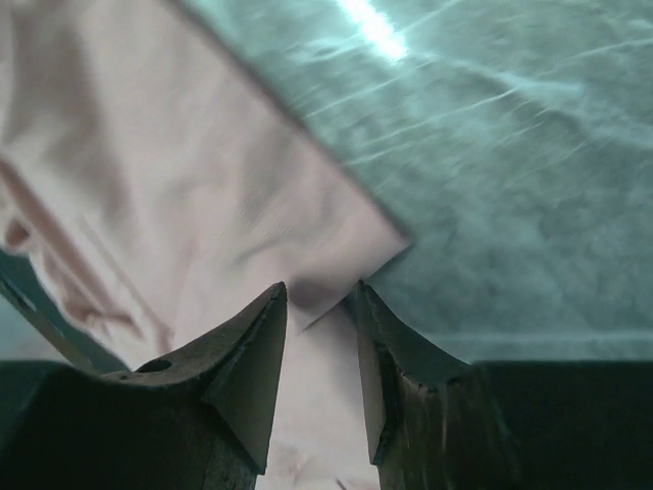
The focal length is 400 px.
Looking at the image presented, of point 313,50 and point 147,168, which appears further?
point 147,168

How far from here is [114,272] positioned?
0.826 ft

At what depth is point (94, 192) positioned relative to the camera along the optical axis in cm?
19.4

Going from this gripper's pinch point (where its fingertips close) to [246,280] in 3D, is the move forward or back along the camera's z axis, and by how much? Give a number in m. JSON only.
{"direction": "forward", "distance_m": 0.034}

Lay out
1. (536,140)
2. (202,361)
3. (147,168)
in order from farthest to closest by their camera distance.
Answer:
1. (147,168)
2. (536,140)
3. (202,361)

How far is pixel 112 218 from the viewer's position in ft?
0.66

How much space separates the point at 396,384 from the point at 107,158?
0.18 metres

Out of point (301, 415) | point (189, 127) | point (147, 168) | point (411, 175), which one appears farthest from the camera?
point (301, 415)

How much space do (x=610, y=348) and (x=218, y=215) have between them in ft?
0.49

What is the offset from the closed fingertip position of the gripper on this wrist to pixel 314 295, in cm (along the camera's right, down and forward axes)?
(-0.3, 0.3, 1.9)

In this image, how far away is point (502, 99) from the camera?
103 millimetres

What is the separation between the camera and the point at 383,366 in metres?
0.08

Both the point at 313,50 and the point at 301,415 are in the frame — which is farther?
the point at 301,415

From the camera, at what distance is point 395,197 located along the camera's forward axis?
132 millimetres

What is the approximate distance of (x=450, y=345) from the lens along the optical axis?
0.504 ft

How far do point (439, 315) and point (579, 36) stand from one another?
96 mm

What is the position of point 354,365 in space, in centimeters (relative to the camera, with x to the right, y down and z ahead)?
(0.9, 5.6, 18.2)

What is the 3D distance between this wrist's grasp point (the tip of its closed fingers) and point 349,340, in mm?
38

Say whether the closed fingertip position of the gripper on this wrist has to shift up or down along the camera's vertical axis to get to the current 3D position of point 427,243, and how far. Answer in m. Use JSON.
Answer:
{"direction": "up", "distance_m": 0.018}

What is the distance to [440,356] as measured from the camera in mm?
81

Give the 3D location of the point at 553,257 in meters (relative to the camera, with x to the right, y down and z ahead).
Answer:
(0.064, 0.004, 0.117)

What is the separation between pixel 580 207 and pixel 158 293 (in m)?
0.21

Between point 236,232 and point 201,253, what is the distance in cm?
3.1

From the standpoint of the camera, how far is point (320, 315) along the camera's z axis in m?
0.17

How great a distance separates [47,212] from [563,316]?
29.6cm

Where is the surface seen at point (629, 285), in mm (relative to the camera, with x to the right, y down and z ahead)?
(82, 12, 111)

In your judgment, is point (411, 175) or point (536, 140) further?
point (411, 175)
